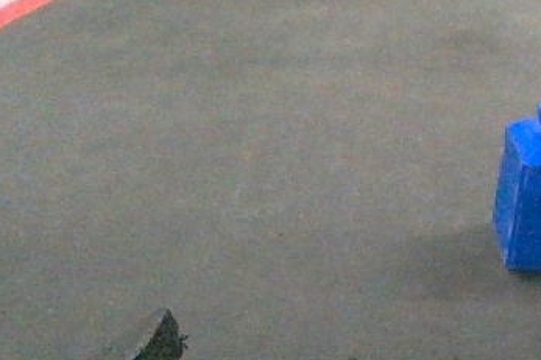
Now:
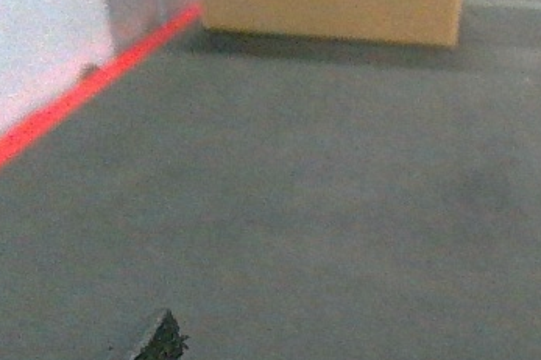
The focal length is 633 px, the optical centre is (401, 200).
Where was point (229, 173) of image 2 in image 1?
[224, 33]
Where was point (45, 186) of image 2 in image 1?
[40, 43]
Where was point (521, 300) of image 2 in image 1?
[518, 106]
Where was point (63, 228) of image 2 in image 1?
[62, 68]
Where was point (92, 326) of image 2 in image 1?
[103, 128]
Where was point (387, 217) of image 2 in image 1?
[382, 58]
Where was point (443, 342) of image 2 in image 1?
[447, 131]
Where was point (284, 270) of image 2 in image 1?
[287, 90]
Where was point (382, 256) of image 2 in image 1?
[381, 81]
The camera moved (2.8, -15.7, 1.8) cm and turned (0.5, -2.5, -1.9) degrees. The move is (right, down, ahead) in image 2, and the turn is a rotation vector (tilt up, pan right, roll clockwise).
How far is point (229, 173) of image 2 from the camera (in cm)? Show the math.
In image 1: (224, 33)
Lens distortion: small
With the camera's turn undone = (224, 33) rotated by (-0.5, 2.5, 1.9) degrees = (259, 35)
Shift in y = 35 - 173 = -138 px
Pixels from centre = 35 - 200 = -165 px
Depth = (focal length · move down - pixels from centre · move ahead) / shift = (633 · (-15.7) - (-165) · 1.8) / (-138) = (-9938.1 - (-297)) / (-138) = -9641.1 / (-138) = 69.9 cm
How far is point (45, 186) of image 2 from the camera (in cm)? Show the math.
In image 1: (40, 43)
Lens distortion: small
With the camera's turn undone = (40, 43) rotated by (-0.5, 2.5, 1.9) degrees = (82, 41)
Shift in y = 41 - 186 = -145 px
Pixels from centre = 41 - 200 = -159 px
Depth = (focal length · move down - pixels from centre · move ahead) / shift = (633 · (-15.7) - (-159) · 1.8) / (-145) = (-9938.1 - (-286.2)) / (-145) = -9651.9 / (-145) = 66.6 cm
